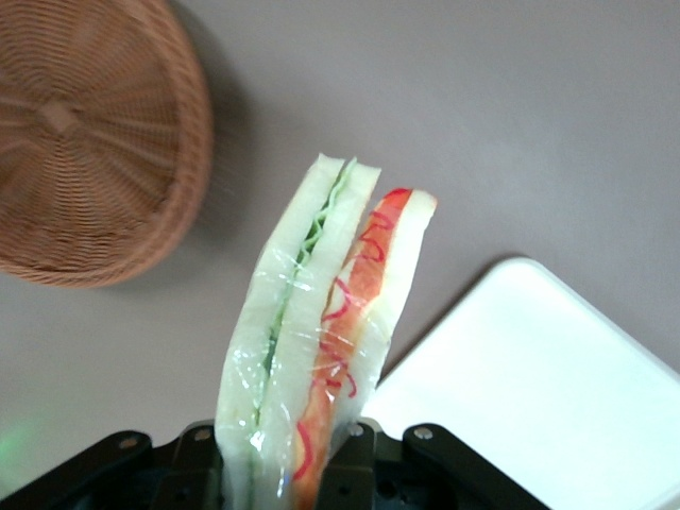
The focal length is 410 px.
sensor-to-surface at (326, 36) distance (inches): 13
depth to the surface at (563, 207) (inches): 15
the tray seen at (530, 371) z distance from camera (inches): 17
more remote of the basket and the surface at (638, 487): surface at (638, 487)
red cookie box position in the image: not visible
